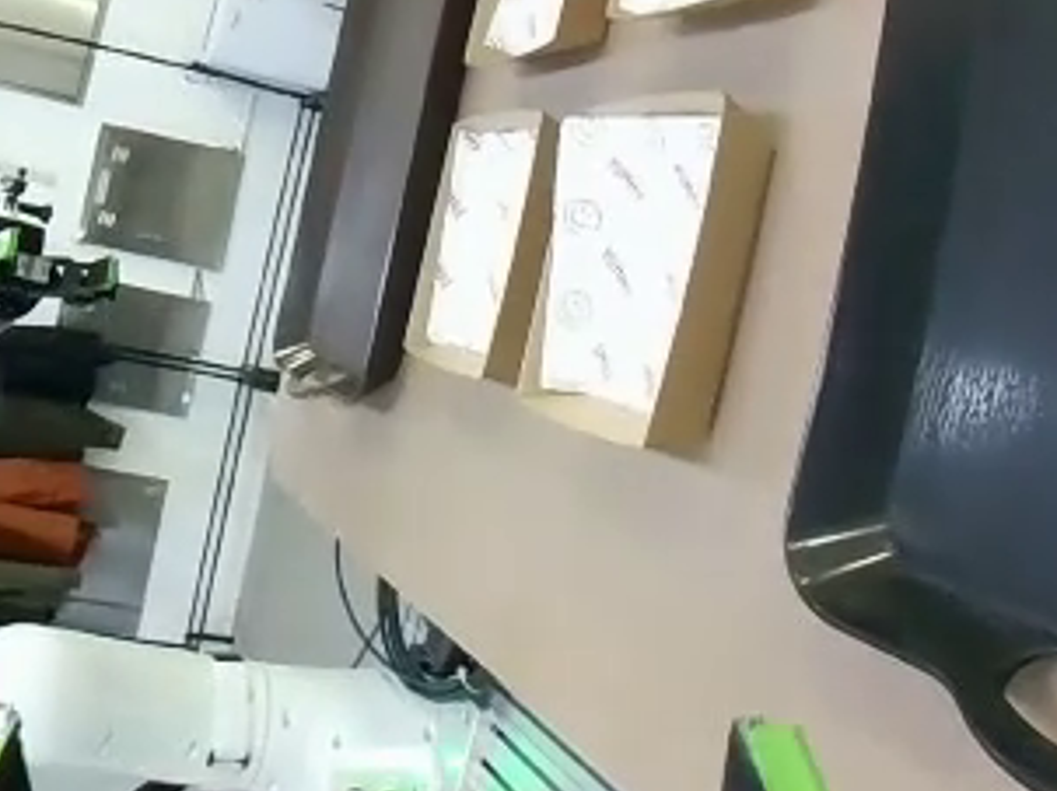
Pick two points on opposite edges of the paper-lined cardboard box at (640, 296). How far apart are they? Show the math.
Physical span ≈ 15.1 cm
Edges: (618, 440), (673, 94)
Apparent span = √((673 − 618)² + (440 − 94)²) = 350 px
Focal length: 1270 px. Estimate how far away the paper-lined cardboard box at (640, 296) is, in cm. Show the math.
Distance = focal length × physical span ÷ apparent span = 1270 × 15.1 ÷ 350 = 54.8 cm
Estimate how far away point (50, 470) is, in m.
4.023
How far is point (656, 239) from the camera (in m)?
0.516
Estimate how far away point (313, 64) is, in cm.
429.8
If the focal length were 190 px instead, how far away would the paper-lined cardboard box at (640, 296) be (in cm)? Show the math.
Distance = focal length × physical span ÷ apparent span = 190 × 15.1 ÷ 350 = 8.2 cm
